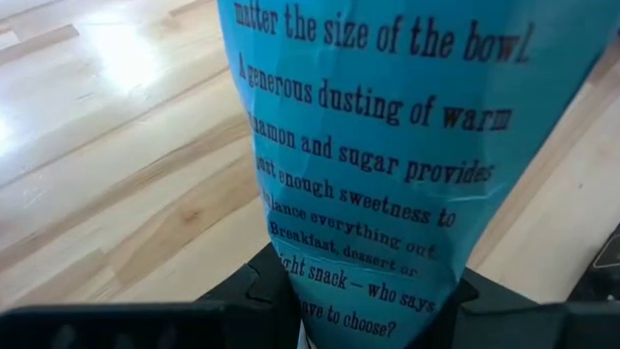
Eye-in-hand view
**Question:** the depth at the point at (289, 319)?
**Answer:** About 6.9cm from the camera.

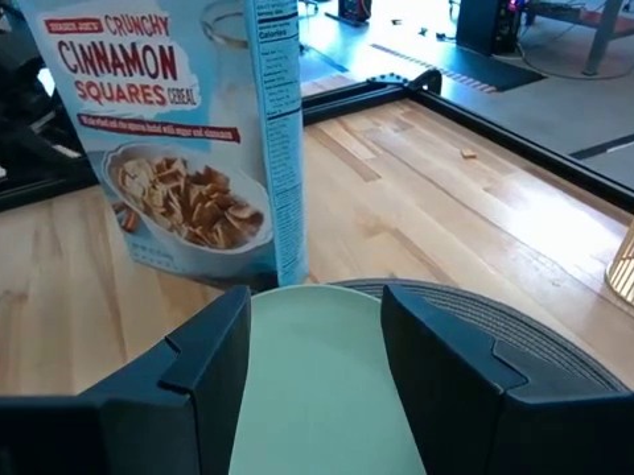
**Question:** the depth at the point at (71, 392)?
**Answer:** About 35.1cm from the camera.

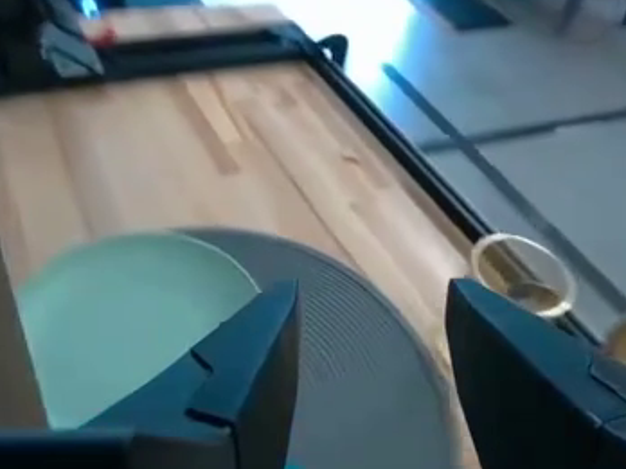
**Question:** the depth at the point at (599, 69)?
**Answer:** About 321.7cm from the camera.

